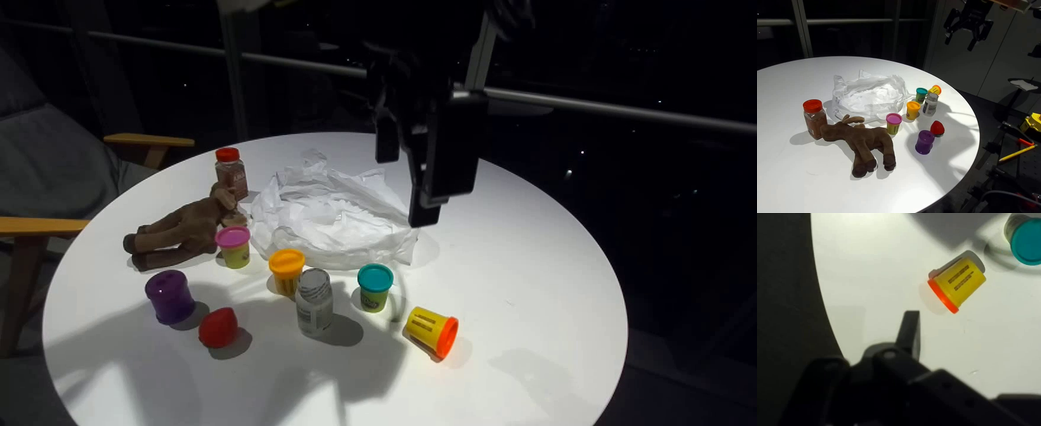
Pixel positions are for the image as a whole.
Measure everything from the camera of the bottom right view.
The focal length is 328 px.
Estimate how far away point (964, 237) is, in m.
0.394
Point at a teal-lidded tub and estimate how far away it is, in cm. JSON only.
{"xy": [1033, 240], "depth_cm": 34.7}
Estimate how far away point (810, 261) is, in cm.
116.9
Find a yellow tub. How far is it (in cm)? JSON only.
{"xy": [960, 281], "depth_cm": 36.2}
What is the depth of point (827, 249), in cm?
38.0
